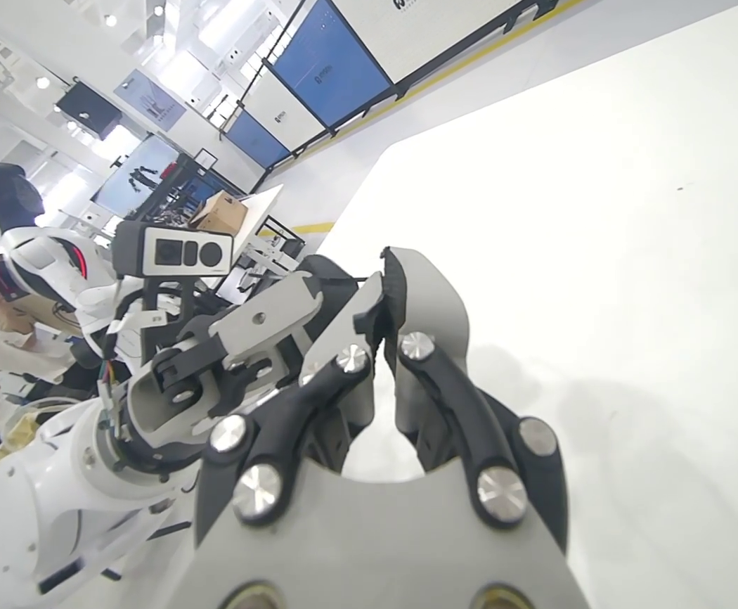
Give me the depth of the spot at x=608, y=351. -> About 0.2 m.
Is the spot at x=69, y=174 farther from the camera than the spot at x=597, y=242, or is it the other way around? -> The spot at x=69, y=174.
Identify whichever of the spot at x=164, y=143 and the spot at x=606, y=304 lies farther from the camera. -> The spot at x=164, y=143.
